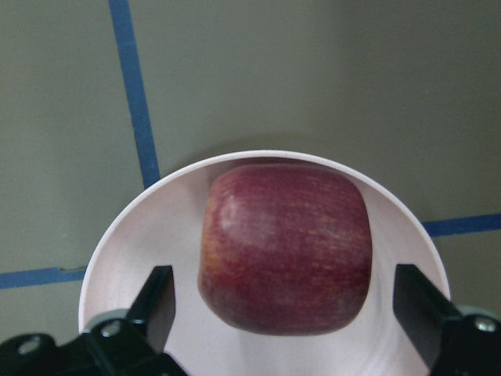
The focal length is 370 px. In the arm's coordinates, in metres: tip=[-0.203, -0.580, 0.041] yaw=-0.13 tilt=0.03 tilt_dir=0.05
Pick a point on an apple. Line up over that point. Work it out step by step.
Apple: pixel (286, 254)
Going straight down, the gripper lands at: (283, 275)
Gap right in the picture: about -0.002 m
Gap up in the picture: about 0.020 m
Picture right, in the arm's axes = (cos(yaw), sin(yaw)) = (cos(-0.13), sin(-0.13)) = (0.992, -0.130)
Picture up, in the arm's axes = (-sin(yaw), cos(yaw)) = (0.130, 0.992)
Move = gap right * picture right + gap up * picture up = -0.002 * (0.992, -0.130) + 0.020 * (0.130, 0.992) = (0.001, 0.020) m
Goal = tip + move = (-0.203, -0.580) + (0.001, 0.020) = (-0.202, -0.560) m
Distance to move = sqrt(0.001^2 + 0.020^2) = 0.02002 m
Lined up before the move (within 0.02 m)? 0.02002 >= 0.02, so no
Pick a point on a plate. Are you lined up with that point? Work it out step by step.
Plate: pixel (157, 231)
Going straight down, the gripper lands at: (283, 275)
Gap right in the picture: about -0.066 m
Gap up in the picture: about 0.008 m
Picture right, in the arm's axes = (cos(yaw), sin(yaw)) = (cos(-0.13), sin(-0.13)) = (0.992, -0.130)
Picture up, in the arm's axes = (-sin(yaw), cos(yaw)) = (0.130, 0.992)
Move = gap right * picture right + gap up * picture up = -0.066 * (0.992, -0.130) + 0.008 * (0.130, 0.992) = (-0.064, 0.017) m
Goal = tip + move = (-0.203, -0.580) + (-0.064, 0.017) = (-0.267, -0.563) m
Distance to move = sqrt((-0.064)^2 + 0.017^2) = 0.066 m
Lined up (within 0.02 m)? 0.066 >= 0.02, so no
